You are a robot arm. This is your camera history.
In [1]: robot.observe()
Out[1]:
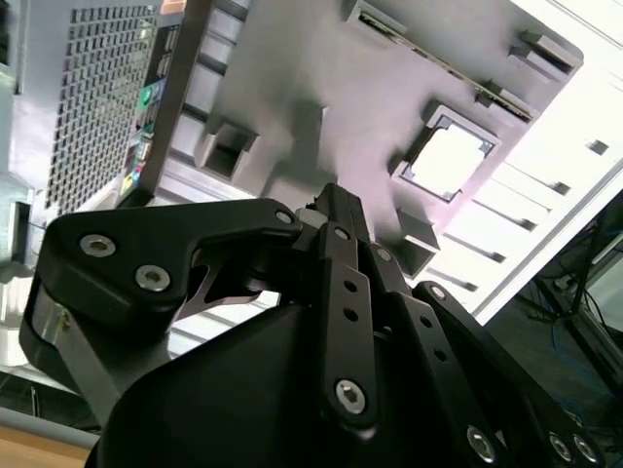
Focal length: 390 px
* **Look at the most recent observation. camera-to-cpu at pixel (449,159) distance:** 29 cm
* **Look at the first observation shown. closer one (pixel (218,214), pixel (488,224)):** Pixel (218,214)
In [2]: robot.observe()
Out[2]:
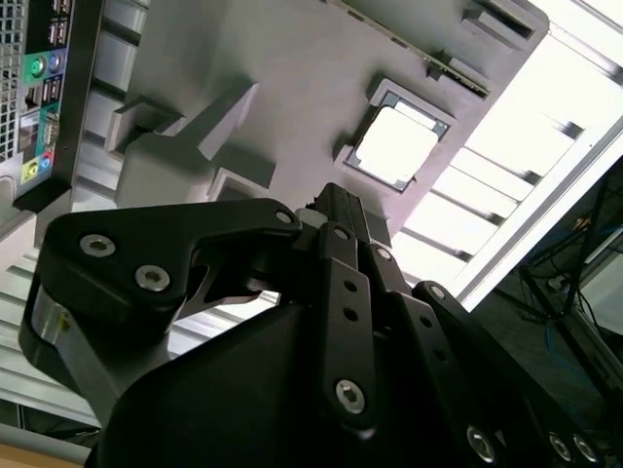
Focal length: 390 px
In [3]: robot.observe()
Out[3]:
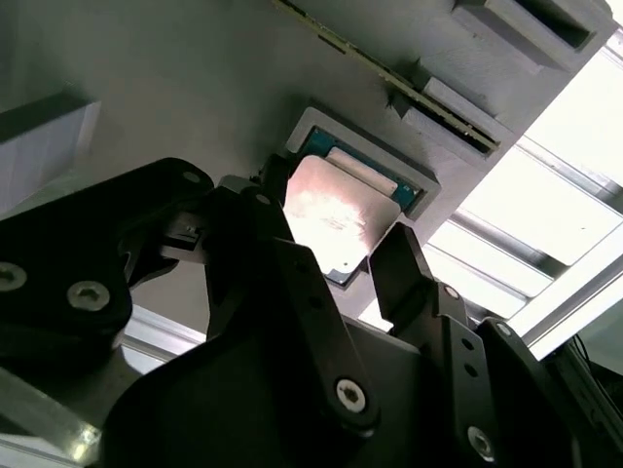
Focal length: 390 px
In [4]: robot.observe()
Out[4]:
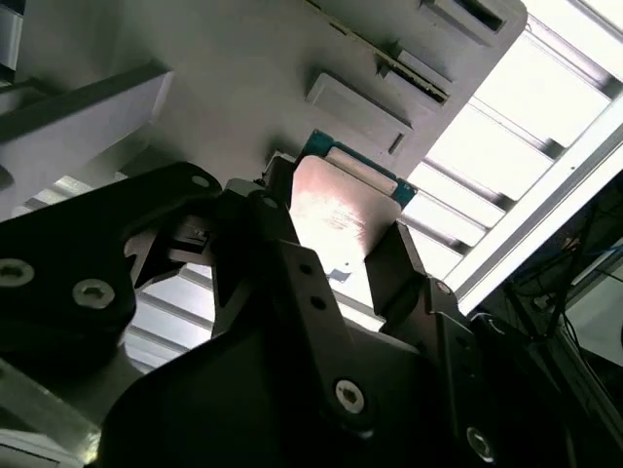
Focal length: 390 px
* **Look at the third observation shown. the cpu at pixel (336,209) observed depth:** 14 cm
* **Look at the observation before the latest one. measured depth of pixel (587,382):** 100 cm
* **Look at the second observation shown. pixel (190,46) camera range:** 24 cm
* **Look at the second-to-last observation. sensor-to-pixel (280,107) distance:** 14 cm
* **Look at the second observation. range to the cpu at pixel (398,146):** 25 cm
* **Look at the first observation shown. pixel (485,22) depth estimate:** 25 cm
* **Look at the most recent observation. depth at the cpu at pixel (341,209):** 14 cm
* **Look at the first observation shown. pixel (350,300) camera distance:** 9 cm
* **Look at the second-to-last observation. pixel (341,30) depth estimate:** 13 cm
